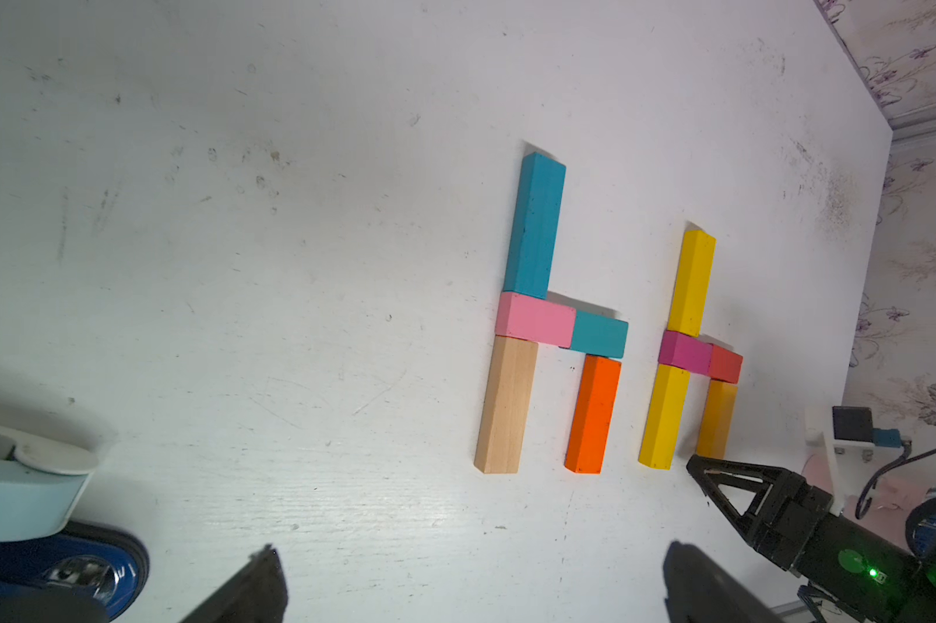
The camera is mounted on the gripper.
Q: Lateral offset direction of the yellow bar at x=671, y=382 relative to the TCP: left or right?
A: right
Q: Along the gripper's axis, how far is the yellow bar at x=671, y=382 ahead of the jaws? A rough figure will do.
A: 25 cm
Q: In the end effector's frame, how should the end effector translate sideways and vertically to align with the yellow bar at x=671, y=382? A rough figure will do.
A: right: 18 cm / down: 11 cm
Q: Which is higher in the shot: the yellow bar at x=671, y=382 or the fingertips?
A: the yellow bar at x=671, y=382
